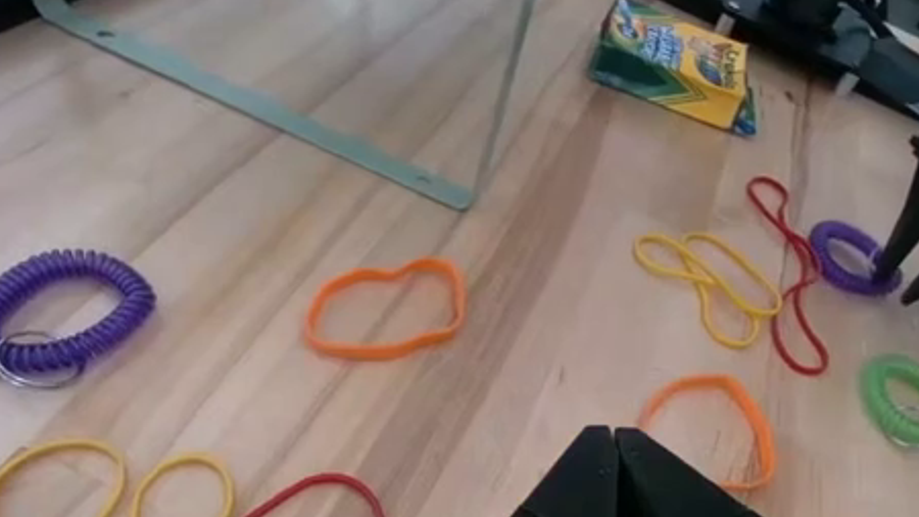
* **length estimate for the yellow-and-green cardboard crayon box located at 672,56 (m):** 0.101
